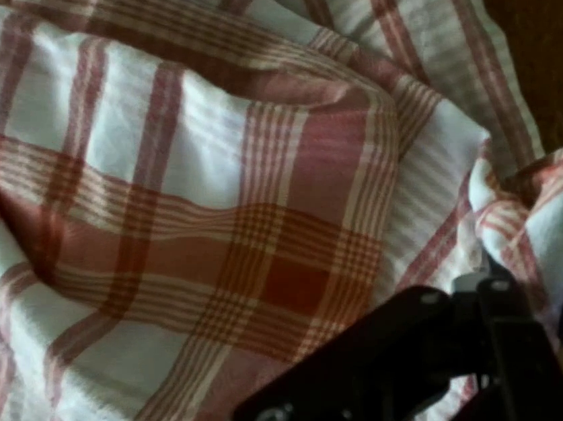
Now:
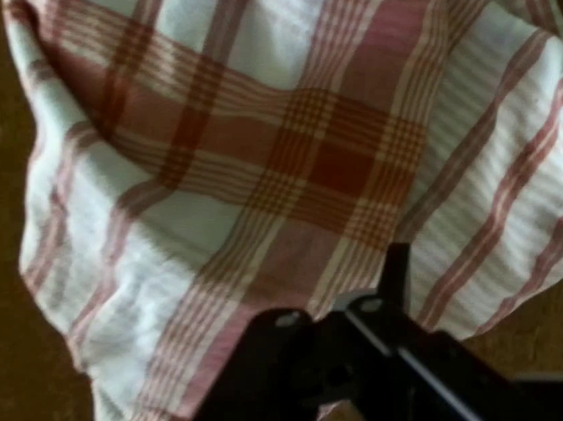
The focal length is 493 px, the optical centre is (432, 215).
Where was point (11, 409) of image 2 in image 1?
out of view
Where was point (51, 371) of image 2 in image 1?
out of view
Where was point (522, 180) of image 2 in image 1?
hidden
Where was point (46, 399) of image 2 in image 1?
out of view
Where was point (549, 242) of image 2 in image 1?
hidden
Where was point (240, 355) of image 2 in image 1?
on the gripper
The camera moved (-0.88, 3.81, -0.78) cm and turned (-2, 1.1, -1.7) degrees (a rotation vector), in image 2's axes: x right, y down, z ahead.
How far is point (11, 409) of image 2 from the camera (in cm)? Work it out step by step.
Match in image 1: out of view, so can't triangulate
Depth by eye ~ 27.2 cm
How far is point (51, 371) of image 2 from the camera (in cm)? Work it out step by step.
Match in image 1: out of view, so can't triangulate
Depth by eye ~ 26.5 cm
